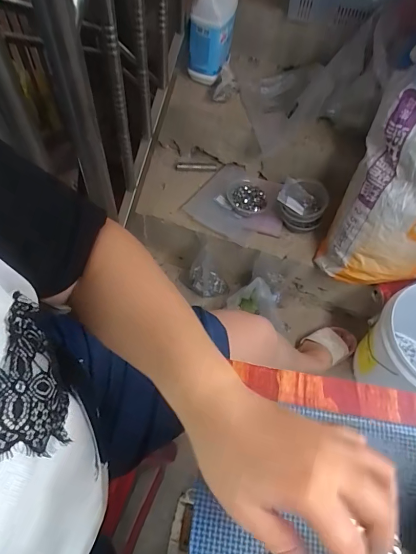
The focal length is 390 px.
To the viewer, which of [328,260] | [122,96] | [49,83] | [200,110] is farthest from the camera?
[200,110]

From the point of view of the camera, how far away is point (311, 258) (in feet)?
3.397

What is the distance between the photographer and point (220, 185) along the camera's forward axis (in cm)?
114.7

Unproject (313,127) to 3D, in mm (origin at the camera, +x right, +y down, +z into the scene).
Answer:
(283, -401, 1035)

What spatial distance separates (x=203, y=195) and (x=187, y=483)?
2.570 ft

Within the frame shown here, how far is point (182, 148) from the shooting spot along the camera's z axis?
120.4 cm

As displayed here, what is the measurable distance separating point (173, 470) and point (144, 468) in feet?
0.246

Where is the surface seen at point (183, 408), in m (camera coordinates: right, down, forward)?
(-0.017, 0.091, 0.267)

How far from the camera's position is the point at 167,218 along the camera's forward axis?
109.2cm

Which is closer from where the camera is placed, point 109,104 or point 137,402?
point 137,402

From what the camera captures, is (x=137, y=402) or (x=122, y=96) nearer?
(x=137, y=402)

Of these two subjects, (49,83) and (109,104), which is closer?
(49,83)

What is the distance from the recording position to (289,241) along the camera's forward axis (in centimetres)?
107.2

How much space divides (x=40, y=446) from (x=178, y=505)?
86.1 cm

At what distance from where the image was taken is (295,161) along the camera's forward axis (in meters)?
1.092

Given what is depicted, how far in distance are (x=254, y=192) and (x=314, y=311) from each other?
392 millimetres

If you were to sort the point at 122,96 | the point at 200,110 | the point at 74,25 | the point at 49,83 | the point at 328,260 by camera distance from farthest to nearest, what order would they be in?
the point at 200,110
the point at 328,260
the point at 122,96
the point at 49,83
the point at 74,25

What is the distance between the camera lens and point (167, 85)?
105.2 centimetres

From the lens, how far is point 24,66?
0.561 metres

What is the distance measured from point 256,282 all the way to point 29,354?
2.746ft

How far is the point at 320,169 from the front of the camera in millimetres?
1070

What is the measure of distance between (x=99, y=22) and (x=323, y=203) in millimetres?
677

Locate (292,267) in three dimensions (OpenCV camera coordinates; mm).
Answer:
(225, -27, 1028)
